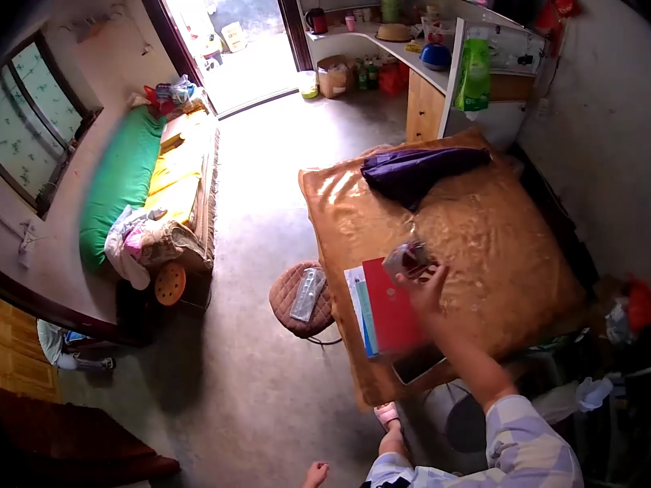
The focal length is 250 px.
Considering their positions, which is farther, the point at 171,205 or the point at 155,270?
the point at 171,205

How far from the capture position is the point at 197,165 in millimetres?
1841

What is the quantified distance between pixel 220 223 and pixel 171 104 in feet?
5.417

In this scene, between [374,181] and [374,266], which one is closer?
[374,266]

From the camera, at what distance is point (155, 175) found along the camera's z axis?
74.23 inches

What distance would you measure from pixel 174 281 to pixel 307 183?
1.125 metres

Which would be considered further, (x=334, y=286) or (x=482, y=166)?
(x=482, y=166)

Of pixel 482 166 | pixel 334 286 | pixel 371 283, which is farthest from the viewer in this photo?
pixel 482 166

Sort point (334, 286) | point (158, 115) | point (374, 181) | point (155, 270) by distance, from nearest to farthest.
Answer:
point (334, 286) < point (374, 181) < point (155, 270) < point (158, 115)

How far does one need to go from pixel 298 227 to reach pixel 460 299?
1.298 metres

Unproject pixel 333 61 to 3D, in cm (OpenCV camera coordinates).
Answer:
(6.7, -204.8, 227.3)

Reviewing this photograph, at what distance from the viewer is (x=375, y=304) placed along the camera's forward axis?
58.1 centimetres

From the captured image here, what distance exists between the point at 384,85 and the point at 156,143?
2.902m

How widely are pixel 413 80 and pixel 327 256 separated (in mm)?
1368

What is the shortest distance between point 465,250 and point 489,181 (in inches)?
15.39

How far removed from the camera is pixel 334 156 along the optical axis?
2141 mm

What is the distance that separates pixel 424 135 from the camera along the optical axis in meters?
1.476

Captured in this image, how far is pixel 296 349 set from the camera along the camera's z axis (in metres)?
1.375

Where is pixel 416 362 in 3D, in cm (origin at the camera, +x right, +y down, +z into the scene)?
(27.4, 36.2, 66.6)

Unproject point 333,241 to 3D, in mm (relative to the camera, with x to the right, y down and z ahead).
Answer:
(25, -9, 782)

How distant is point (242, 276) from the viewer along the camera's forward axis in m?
1.670

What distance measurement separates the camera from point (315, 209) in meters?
0.850

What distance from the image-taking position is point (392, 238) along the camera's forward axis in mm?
751
